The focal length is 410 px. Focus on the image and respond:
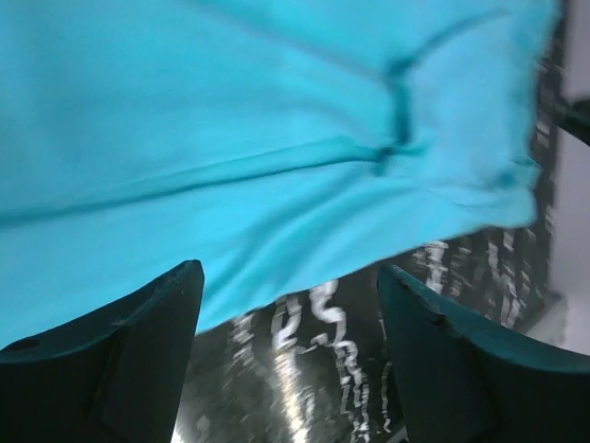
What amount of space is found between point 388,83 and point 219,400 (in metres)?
0.253

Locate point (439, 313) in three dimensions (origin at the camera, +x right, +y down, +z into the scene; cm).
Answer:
(3.4, 2.1, 9.7)

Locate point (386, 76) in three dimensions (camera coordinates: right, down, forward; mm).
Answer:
(66, -104, 296)

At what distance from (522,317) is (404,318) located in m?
0.531

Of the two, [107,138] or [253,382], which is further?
[253,382]

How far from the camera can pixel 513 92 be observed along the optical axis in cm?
40.5

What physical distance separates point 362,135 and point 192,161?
0.129 m

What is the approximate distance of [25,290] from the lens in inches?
7.81

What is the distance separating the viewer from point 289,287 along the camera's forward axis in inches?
11.25

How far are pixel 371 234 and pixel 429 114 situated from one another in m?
0.103

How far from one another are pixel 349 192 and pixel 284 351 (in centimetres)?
12.8

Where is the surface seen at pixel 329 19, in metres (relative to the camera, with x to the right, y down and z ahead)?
(0.022, -0.127, 0.257)

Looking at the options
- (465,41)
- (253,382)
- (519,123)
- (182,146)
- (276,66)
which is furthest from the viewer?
(519,123)

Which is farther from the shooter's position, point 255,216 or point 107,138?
point 255,216

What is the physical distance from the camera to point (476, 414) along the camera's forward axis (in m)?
0.072

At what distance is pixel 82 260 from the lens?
21.1 centimetres

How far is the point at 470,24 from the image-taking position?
342mm

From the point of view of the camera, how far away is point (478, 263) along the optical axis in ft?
1.496

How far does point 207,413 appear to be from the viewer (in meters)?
0.281

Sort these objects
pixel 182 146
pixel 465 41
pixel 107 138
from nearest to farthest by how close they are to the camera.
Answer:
1. pixel 107 138
2. pixel 182 146
3. pixel 465 41

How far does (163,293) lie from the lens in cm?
10.7

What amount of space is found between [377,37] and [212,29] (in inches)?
4.85

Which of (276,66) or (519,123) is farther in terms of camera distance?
(519,123)
